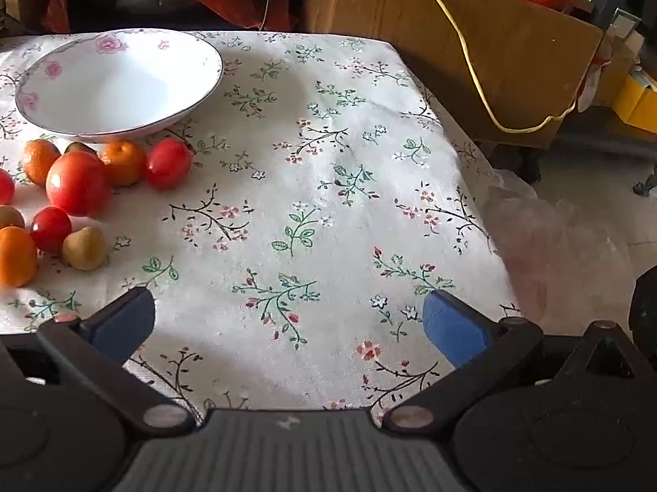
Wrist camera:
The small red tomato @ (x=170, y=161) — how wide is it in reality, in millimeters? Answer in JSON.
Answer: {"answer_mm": 29}
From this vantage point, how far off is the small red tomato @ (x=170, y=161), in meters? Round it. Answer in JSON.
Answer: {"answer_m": 0.27}
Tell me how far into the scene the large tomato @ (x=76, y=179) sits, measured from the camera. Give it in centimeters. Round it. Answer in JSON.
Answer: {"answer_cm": 23}
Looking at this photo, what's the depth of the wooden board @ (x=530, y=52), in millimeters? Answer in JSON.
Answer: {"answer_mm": 503}
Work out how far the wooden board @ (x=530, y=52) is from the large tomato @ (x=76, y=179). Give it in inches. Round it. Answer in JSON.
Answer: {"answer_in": 23}
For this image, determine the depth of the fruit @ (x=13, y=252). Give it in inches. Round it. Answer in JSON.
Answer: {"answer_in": 8}
